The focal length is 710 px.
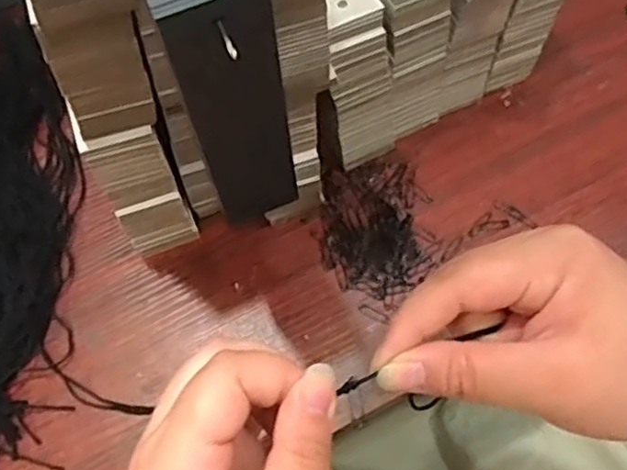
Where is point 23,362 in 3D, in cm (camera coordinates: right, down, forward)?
(-14.6, 6.4, 35.9)

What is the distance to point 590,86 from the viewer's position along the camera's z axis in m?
0.421

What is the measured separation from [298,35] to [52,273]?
0.201 m

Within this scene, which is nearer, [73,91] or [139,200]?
[73,91]

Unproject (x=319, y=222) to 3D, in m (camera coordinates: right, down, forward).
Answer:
(0.003, -0.007, 0.392)

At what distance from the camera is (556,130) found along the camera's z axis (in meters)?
0.411

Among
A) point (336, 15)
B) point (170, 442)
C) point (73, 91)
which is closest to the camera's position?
point (170, 442)

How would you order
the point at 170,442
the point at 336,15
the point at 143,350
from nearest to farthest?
1. the point at 170,442
2. the point at 336,15
3. the point at 143,350

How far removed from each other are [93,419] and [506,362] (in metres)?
0.215

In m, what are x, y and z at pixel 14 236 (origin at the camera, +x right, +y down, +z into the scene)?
(-0.161, 0.001, 0.383)

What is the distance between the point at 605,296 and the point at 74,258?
27.6 centimetres

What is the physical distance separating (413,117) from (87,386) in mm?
227

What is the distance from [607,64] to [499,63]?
0.246 feet

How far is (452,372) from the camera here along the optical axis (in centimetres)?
24.3

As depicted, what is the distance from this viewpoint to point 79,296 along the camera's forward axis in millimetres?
380

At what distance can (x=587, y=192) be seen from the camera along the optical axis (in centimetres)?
39.7

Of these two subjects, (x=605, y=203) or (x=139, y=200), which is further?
(x=605, y=203)

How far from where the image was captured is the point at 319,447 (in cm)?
22.7

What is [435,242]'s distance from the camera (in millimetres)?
383

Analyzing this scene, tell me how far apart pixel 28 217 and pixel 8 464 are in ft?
0.423

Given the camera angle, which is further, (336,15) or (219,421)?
(336,15)

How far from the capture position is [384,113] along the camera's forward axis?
378mm

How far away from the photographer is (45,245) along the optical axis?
386mm
